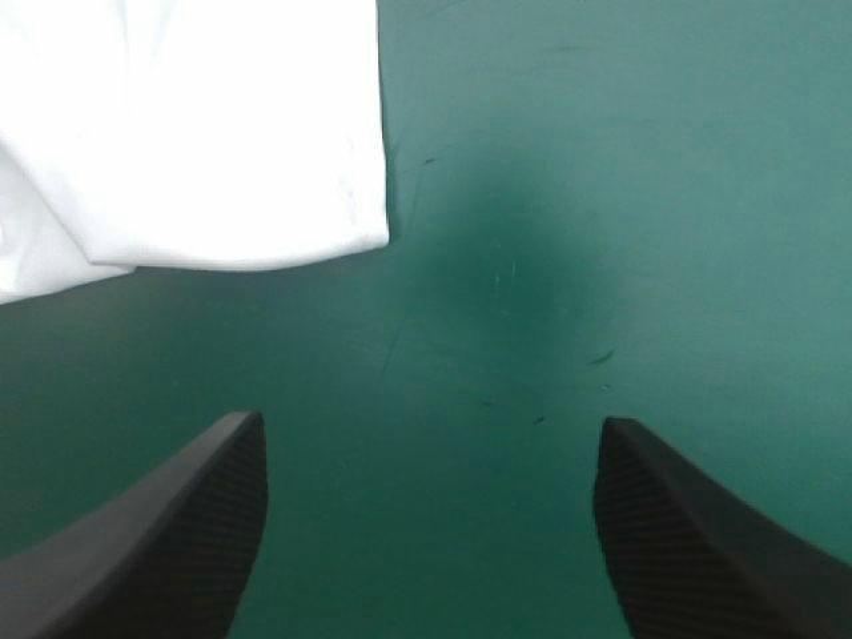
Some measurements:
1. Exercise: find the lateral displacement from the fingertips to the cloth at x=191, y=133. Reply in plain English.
Just about 8.0 cm to the left.
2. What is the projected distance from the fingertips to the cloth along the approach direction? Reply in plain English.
Roughly 12.1 cm.
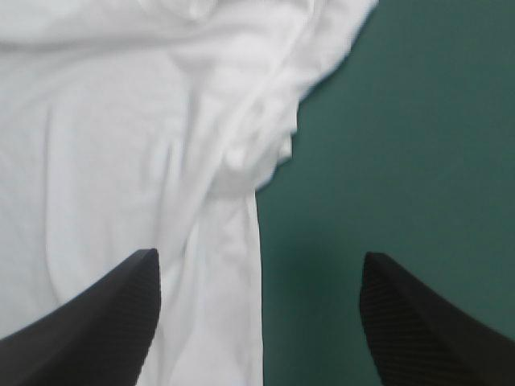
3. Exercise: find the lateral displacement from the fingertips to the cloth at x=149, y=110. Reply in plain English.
Just about 10.6 cm to the left.
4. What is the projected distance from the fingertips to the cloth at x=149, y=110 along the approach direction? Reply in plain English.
Roughly 27.9 cm.
